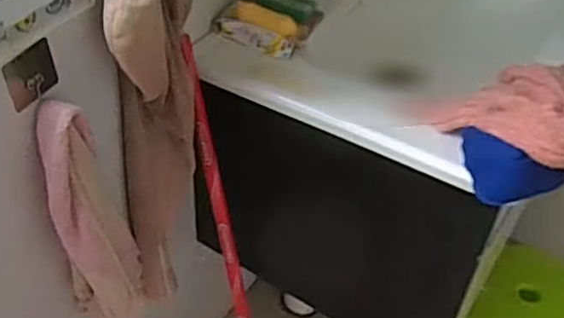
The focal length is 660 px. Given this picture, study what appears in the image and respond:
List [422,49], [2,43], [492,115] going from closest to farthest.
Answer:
[2,43], [492,115], [422,49]

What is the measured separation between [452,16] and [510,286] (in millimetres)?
541

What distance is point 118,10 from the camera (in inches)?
27.46

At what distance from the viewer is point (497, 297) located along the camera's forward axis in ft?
4.380

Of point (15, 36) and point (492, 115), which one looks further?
point (492, 115)

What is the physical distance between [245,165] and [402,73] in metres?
0.300

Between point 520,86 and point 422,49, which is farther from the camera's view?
point 422,49

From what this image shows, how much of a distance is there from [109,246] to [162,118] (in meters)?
0.194

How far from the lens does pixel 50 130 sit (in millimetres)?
705

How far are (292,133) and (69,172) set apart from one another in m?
0.490

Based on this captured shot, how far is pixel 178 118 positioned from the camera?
88.5cm

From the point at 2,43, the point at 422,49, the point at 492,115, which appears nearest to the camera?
the point at 2,43

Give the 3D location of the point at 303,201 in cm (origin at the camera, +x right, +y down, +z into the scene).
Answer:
(3.3, 7.3, 115.8)

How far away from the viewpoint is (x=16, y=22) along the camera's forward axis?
657 mm

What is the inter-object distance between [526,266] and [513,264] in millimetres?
22

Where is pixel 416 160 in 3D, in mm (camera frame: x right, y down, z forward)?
(153, 1, 815)

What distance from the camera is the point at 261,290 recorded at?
1489mm

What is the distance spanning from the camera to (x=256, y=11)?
0.924 metres

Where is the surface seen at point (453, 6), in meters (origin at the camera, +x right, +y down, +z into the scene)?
(0.264, -0.243, 1.097)

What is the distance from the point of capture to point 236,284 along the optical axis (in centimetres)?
104.4

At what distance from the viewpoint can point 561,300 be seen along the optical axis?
132.5 centimetres

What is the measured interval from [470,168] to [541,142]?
0.244 feet

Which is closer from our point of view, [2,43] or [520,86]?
[2,43]
